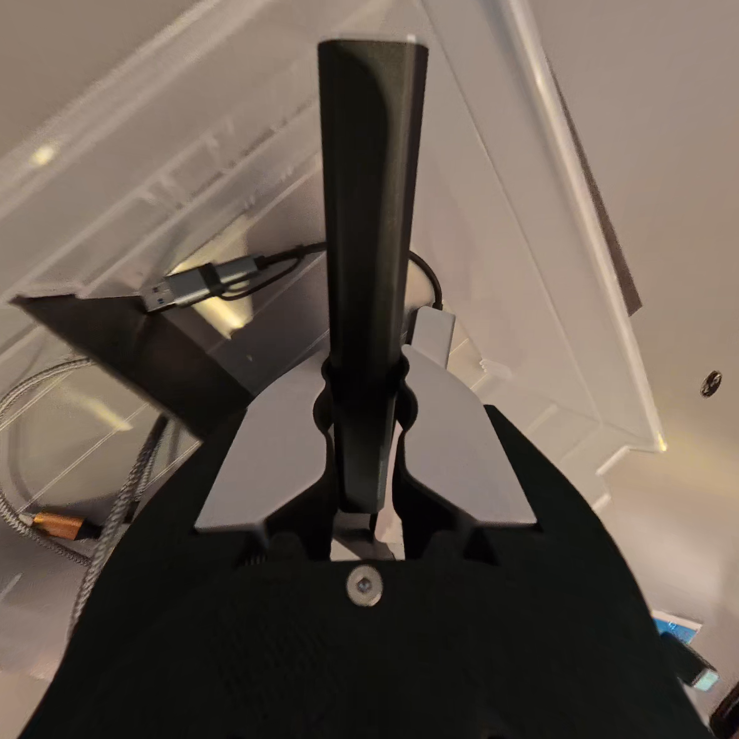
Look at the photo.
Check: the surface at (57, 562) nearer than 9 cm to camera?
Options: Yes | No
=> No
